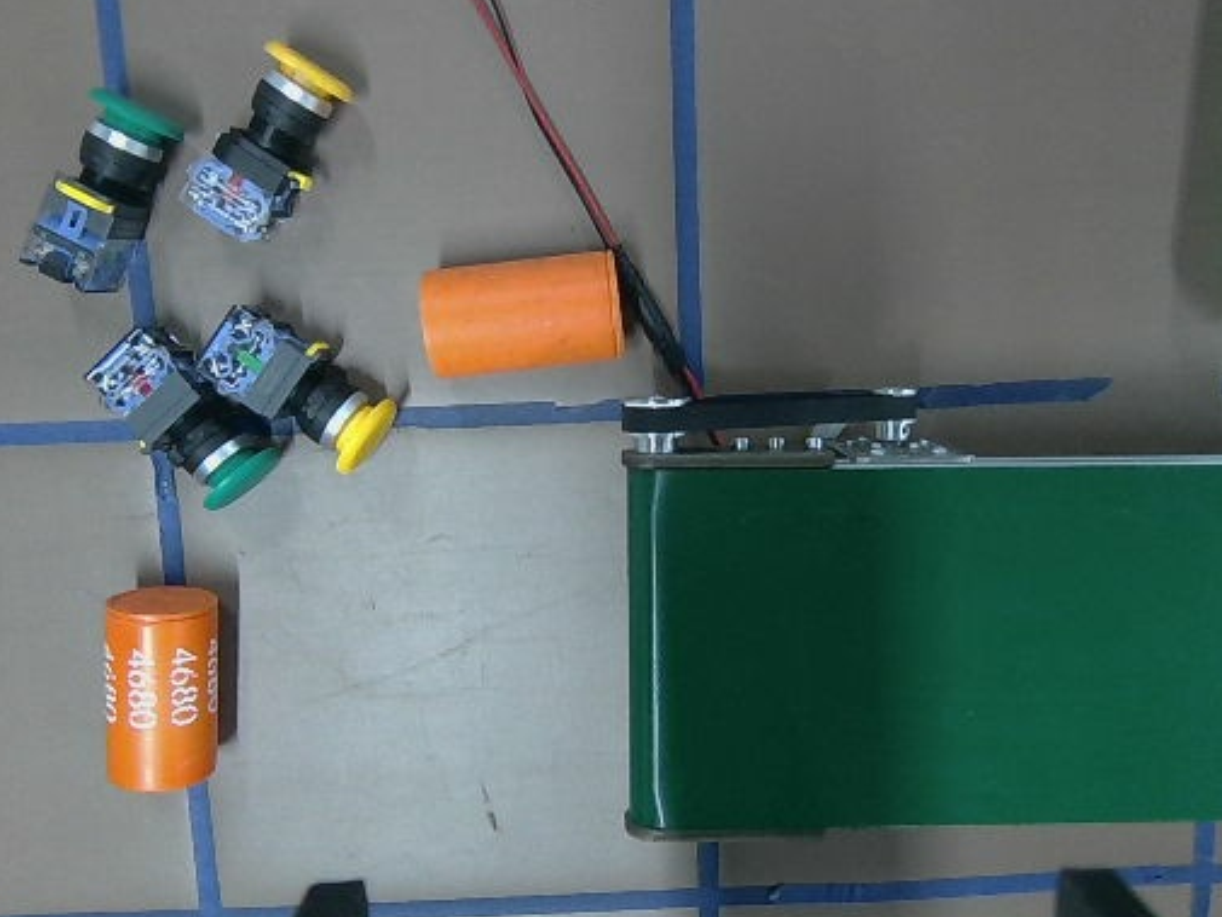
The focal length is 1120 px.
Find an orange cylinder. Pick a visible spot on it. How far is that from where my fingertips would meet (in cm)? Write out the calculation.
Where the fingertips would meet: pixel (703, 900), depth ≈ 16.0 cm
Orange cylinder: pixel (160, 627), depth ≈ 47.9 cm
Ahead = object depth − fingertip depth = 47.9 − 16.0 = 31.9 cm
Right of the fingertips ≈ -20.7 cm
Down from the fingertips ≈ -0.2 cm
Straight-line distance = √(ahead² + right² + down²) = √(31.9² + (-20.7)² + (-0.2)²) = 38.0 cm
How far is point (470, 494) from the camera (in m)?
0.511
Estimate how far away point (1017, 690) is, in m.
0.450
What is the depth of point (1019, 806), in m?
0.457
